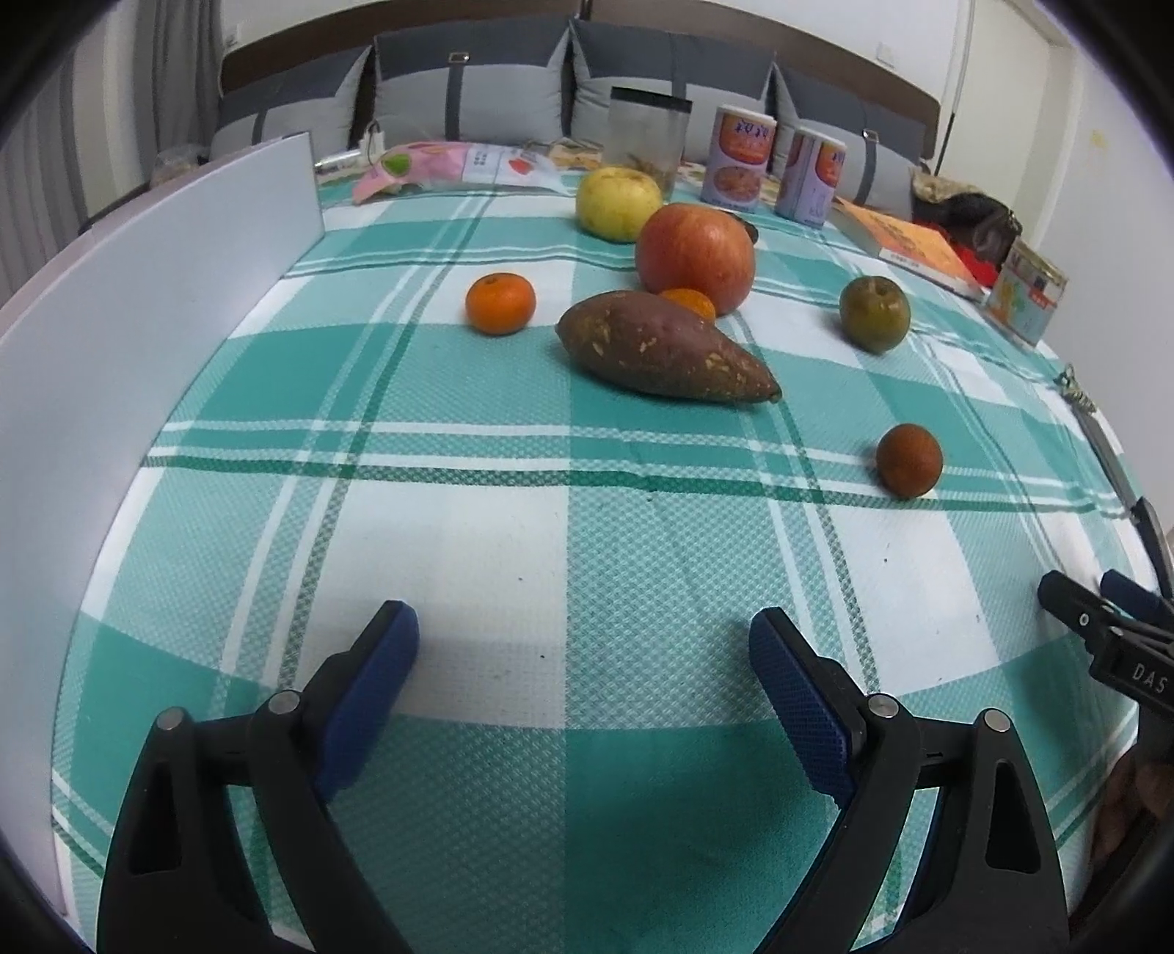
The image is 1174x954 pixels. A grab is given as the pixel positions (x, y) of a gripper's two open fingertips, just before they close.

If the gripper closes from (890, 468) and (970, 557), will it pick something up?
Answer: No

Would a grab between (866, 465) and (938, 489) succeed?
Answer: Yes

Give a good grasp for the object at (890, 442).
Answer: [[858, 430], [942, 511]]

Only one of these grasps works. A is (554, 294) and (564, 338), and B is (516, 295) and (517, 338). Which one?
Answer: B

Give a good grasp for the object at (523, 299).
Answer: [[425, 314], [582, 318]]

